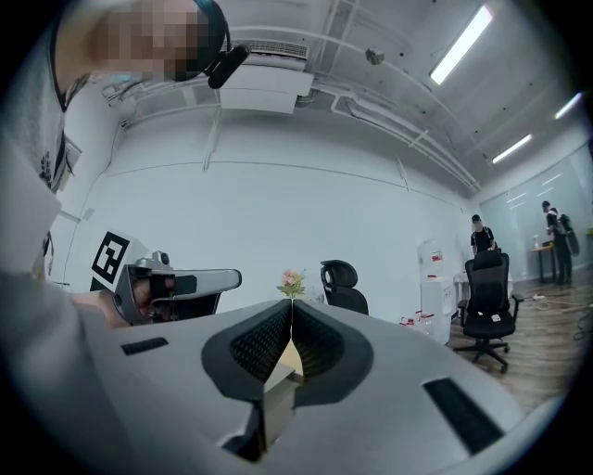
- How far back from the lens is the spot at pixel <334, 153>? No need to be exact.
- 160 centimetres
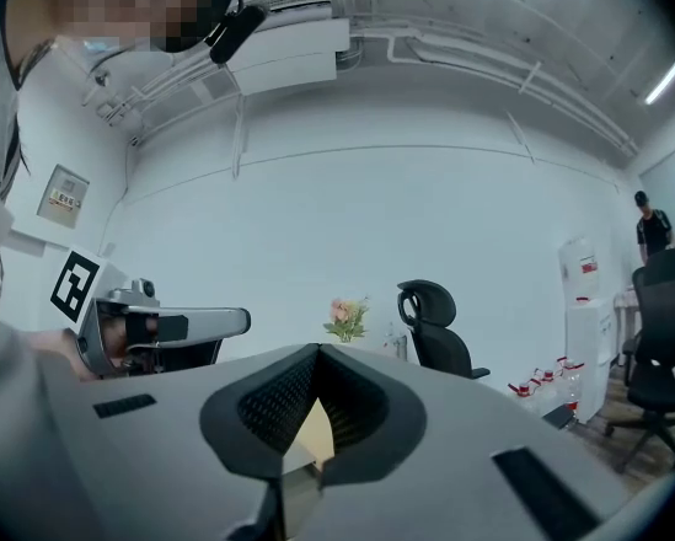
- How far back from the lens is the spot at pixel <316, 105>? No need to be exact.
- 130 centimetres
